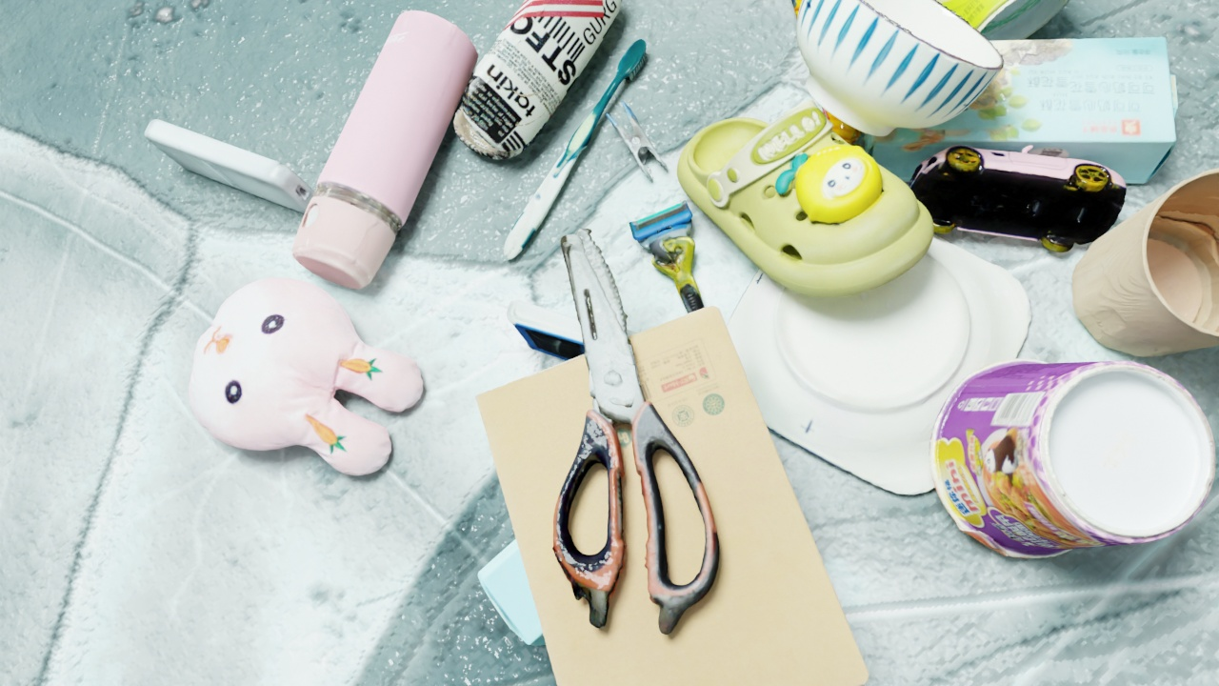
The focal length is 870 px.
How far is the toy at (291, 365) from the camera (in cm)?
59.0
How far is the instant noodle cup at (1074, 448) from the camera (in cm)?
44.5
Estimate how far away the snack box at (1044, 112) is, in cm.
55.0
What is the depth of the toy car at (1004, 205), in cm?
52.8
